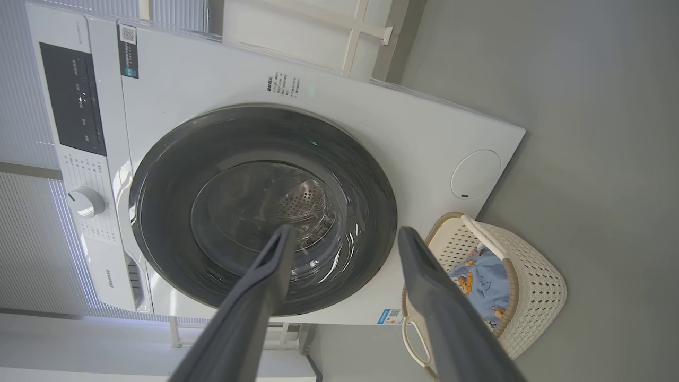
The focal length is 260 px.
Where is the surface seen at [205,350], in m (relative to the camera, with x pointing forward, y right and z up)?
(0.061, -0.031, -0.038)

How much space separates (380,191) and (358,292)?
0.981 ft

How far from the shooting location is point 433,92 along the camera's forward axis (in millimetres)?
861

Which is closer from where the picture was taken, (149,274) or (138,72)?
(138,72)

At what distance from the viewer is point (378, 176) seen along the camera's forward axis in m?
0.44

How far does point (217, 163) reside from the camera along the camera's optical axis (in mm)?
417

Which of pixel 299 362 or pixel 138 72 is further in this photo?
pixel 299 362

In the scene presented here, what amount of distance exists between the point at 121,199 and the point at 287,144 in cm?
31.3

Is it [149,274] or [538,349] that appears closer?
[538,349]

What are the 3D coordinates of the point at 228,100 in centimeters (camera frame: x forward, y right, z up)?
(38.9, -16.3, 13.5)

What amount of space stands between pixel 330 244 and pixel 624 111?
0.53m

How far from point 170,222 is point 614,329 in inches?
27.03

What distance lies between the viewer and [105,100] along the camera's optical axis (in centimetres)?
37.3

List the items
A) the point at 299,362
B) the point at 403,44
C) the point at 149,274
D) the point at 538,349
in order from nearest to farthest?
the point at 538,349 < the point at 149,274 < the point at 403,44 < the point at 299,362

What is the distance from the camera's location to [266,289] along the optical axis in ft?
0.26

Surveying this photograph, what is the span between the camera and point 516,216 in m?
0.50

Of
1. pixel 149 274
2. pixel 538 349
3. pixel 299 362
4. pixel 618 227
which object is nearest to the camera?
pixel 618 227

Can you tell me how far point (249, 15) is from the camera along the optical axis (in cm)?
104.9

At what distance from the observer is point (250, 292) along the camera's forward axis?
0.255 ft

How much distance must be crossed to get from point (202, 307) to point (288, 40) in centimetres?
105.0

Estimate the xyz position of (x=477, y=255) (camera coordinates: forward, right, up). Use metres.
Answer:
(0.517, 0.276, -0.130)

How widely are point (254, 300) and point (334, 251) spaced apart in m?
0.50

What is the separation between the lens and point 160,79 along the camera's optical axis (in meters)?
0.36
